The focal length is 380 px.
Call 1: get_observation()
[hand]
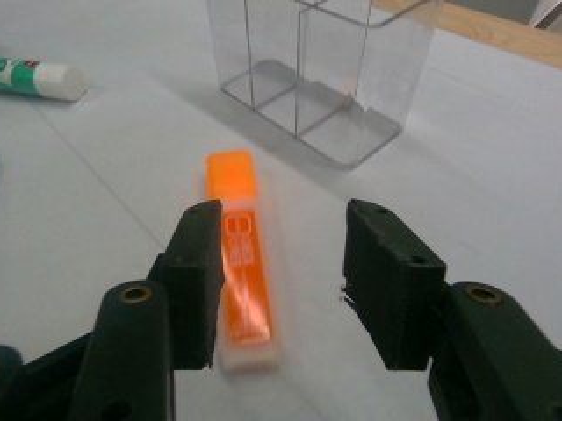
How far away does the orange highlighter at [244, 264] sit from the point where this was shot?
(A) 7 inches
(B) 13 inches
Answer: (A)
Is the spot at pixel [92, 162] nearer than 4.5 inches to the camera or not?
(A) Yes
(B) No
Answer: (B)
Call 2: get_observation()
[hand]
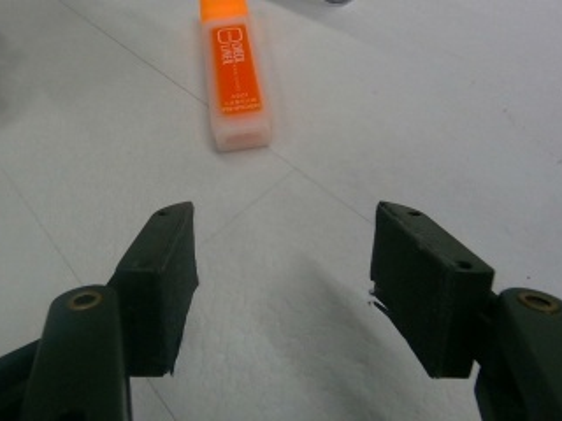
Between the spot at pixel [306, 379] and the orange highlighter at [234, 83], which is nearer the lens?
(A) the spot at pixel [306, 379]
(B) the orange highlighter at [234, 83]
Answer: (A)
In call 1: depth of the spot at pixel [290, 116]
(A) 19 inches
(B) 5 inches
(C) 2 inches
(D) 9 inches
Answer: (D)
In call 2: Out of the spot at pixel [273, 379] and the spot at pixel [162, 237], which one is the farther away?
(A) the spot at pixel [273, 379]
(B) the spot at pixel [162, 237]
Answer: (A)
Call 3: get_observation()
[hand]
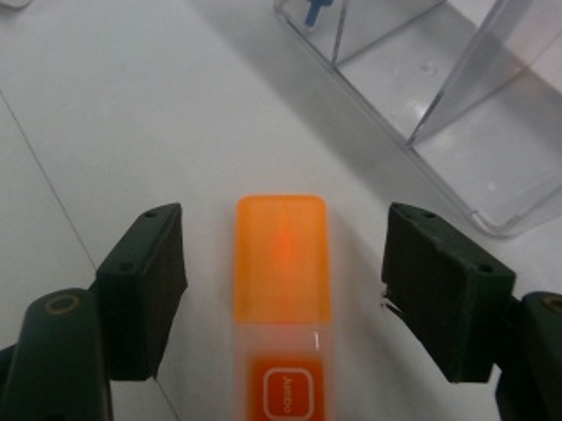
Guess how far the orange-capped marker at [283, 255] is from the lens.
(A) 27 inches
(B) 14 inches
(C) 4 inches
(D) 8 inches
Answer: (C)
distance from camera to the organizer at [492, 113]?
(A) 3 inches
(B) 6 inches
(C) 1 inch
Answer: (B)
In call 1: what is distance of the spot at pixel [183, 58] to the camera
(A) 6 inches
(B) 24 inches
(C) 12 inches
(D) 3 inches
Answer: (C)
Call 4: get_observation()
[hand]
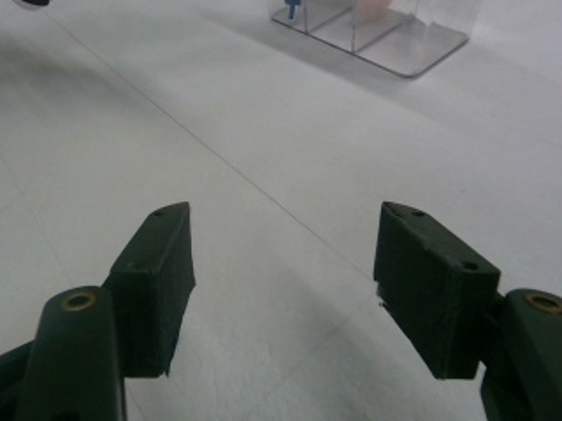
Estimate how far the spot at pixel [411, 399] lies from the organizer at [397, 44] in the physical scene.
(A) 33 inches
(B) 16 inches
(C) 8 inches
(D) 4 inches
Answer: (C)
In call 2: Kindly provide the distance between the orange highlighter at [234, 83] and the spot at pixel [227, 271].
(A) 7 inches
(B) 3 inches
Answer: (B)
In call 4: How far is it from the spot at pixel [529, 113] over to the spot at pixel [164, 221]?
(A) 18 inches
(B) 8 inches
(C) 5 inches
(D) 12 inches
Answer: (B)
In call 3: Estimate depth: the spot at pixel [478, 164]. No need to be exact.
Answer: 5 inches.
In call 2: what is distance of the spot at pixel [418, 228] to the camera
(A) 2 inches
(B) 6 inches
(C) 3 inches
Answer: (C)
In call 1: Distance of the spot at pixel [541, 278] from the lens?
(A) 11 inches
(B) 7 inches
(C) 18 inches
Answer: (B)
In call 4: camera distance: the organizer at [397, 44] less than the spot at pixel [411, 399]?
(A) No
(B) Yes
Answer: (A)
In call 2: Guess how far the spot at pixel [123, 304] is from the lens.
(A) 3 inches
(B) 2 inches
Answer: (A)
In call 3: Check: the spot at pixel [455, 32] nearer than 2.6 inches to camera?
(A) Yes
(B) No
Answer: (B)
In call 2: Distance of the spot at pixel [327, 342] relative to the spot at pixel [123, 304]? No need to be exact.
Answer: 3 inches.
